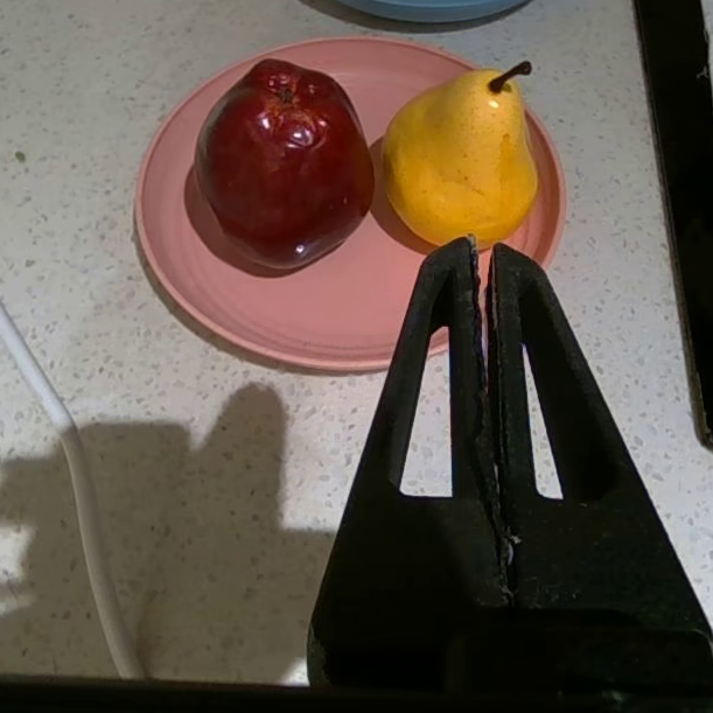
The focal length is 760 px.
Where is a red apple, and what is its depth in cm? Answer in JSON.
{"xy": [285, 174], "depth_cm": 28.8}
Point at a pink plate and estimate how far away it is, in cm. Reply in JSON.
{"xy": [310, 317], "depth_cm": 33.2}
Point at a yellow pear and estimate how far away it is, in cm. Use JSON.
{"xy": [456, 151], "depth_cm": 30.8}
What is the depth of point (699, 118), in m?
0.426
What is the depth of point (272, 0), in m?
0.458
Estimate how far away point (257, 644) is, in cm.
26.8
